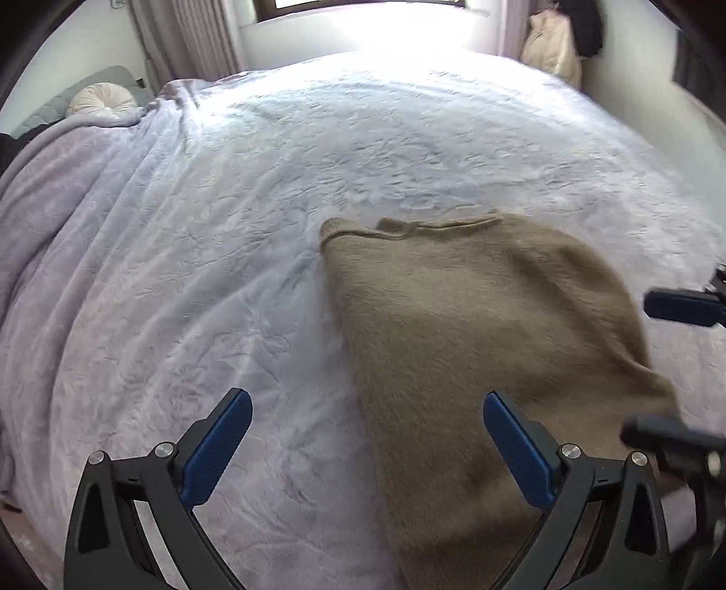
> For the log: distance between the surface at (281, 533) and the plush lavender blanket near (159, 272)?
about 28.3 cm
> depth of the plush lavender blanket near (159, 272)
about 25.2 cm
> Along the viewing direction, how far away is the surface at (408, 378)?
about 12.7 cm
